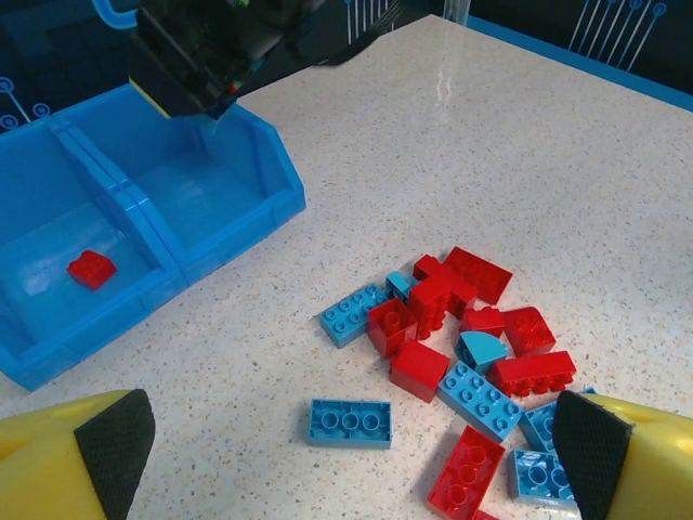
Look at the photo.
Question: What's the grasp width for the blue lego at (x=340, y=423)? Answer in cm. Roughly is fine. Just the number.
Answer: 3

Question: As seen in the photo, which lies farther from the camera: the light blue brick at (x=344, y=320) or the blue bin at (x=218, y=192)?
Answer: blue bin

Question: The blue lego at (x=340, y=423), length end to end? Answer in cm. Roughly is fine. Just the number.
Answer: 6

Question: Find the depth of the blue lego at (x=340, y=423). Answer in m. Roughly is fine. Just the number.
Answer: 0.34

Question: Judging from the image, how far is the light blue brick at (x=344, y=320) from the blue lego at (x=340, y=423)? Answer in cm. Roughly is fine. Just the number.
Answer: 9

